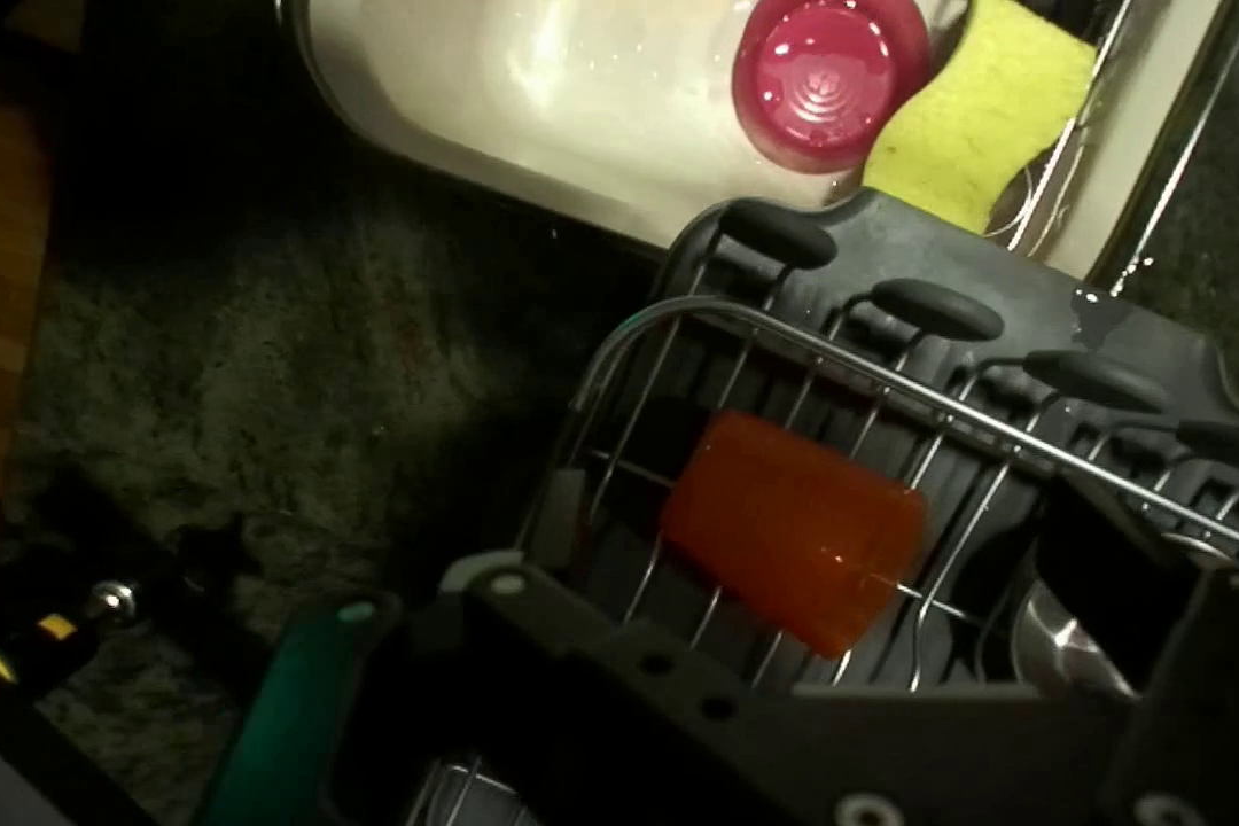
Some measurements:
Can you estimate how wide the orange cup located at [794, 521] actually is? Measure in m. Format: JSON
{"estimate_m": 0.089}
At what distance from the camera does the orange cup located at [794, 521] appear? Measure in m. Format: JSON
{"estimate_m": 0.311}
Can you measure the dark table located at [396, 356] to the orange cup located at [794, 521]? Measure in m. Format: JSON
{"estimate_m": 0.223}
